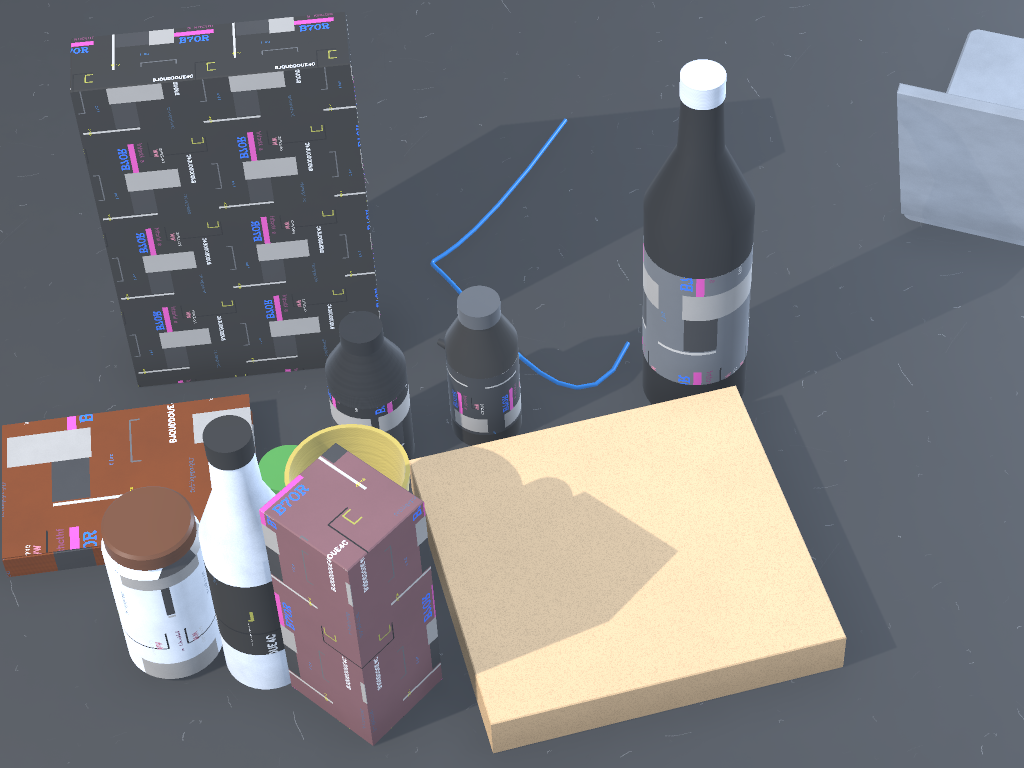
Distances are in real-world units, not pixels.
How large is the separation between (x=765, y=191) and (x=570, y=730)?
52.8 cm

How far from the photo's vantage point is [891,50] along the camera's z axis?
202.4 centimetres

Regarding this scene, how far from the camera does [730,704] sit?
5.264ft

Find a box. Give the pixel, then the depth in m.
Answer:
[228,192], 1.668 m

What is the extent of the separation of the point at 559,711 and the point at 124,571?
0.293 meters

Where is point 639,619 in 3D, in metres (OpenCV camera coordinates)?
(0.085, 0.156, 1.609)

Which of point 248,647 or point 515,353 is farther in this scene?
point 515,353

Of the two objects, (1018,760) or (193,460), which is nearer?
(1018,760)

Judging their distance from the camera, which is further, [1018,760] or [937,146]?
[937,146]

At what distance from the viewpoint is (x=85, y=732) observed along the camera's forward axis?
1608 mm

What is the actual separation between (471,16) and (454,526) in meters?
0.578

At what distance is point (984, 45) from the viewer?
2005 mm

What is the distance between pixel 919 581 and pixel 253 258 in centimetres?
51.7

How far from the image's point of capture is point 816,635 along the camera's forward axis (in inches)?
62.82

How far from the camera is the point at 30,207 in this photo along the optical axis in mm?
1938

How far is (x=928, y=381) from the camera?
5.850 feet

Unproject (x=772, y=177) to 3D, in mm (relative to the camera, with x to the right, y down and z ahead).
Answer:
(207, -164, 1929)

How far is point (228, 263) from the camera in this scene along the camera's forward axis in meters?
1.719
